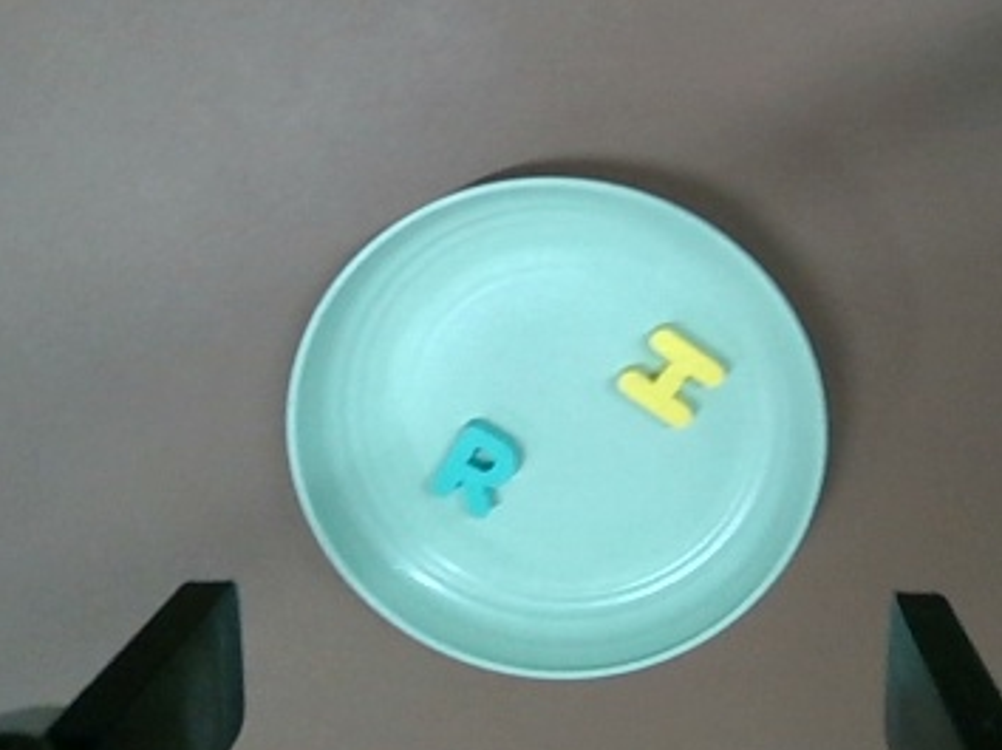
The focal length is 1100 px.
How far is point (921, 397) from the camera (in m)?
0.43
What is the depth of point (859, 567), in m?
0.45
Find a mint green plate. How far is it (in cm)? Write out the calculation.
Pixel: (499, 307)
Opposite edges: (290, 428), (825, 428)
Apparent size = 825 - 290 = 535 px
Real size ~ 19.9 cm
Depth = focal length * real size / apparent size = 1100 * 19.9 / 535 = 40.9 cm
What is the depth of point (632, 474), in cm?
43.2
